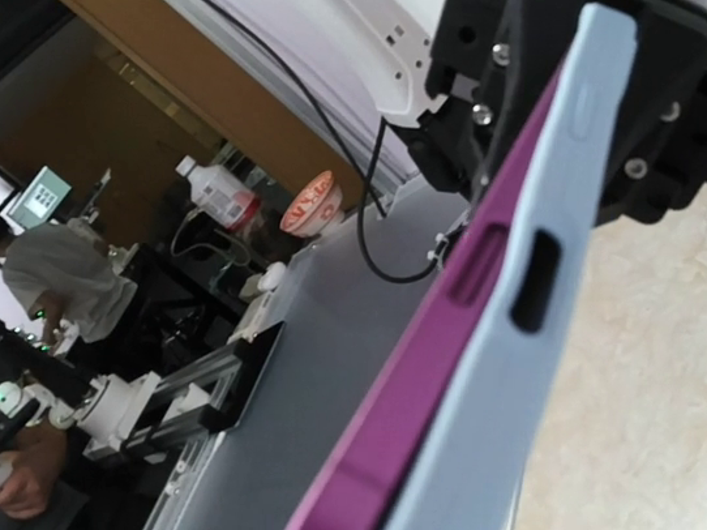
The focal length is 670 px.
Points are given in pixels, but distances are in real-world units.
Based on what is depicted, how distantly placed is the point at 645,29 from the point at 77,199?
3.700 meters

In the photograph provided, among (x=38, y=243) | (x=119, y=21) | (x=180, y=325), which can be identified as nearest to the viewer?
(x=119, y=21)

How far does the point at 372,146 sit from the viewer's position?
0.864 metres

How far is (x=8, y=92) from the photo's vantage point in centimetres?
530.4

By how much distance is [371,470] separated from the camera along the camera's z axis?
0.067 m

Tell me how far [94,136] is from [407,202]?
5.445 metres

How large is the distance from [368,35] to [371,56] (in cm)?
1.6

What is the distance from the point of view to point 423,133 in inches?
19.89

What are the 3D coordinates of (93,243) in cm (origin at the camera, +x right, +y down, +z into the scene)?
(-112.3, -9.3, 275.1)

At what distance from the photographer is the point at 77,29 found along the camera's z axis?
555.3cm

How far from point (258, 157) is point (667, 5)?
1.630 m

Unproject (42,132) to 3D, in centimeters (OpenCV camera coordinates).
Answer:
(-270.3, -115.5, 538.8)

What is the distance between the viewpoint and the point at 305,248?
1.028 metres

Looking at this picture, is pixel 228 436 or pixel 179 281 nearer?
pixel 228 436

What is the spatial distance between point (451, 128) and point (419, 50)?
0.208 ft

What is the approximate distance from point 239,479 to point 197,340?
2.695 meters

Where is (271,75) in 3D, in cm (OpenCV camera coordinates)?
(-10.2, -23.9, 81.6)

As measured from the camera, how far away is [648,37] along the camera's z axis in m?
0.157

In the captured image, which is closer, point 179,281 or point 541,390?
point 541,390

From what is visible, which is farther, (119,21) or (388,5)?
(119,21)

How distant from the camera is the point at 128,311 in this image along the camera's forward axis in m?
2.890

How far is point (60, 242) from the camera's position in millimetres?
2614

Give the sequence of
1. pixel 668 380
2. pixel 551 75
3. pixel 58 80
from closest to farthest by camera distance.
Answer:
pixel 551 75 → pixel 668 380 → pixel 58 80
